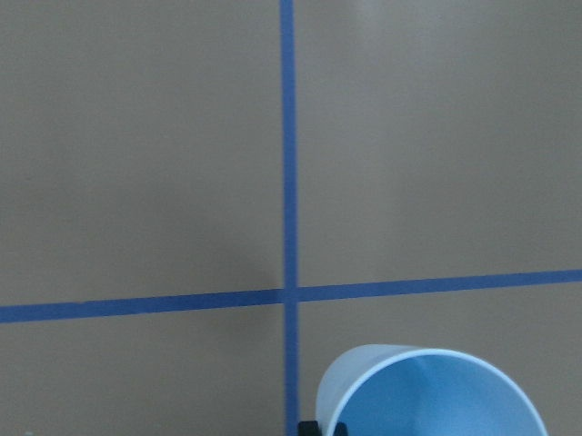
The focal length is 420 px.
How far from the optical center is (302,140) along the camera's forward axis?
296 mm

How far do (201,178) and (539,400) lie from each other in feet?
0.994

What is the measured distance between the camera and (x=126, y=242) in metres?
0.268

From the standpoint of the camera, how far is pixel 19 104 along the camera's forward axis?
0.852ft

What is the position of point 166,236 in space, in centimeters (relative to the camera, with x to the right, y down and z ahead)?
(-8.0, 1.1, 27.3)

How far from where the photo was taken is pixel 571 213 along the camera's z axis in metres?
0.339

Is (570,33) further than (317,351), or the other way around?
(570,33)

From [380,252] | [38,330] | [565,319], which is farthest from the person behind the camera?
[565,319]

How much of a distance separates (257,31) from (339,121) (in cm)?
8.4

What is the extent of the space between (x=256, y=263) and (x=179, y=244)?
0.171 feet

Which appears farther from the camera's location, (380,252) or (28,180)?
(380,252)

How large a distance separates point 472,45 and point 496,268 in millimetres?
174

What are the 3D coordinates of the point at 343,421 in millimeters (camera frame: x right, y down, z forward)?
(28, 109, 228)

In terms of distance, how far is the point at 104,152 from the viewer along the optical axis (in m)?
0.268

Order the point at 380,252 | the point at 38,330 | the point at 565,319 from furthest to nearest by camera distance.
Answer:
the point at 565,319 → the point at 380,252 → the point at 38,330

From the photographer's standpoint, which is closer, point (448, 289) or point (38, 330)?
point (38, 330)

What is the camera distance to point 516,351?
1.051ft

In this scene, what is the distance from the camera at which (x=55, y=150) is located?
26.2 centimetres

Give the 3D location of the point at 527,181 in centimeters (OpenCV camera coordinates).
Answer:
(18.6, -3.0, 33.2)

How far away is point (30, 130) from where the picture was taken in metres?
0.260

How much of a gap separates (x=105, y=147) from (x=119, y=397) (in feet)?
0.514

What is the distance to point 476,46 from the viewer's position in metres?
0.329

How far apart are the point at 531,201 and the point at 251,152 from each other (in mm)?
223
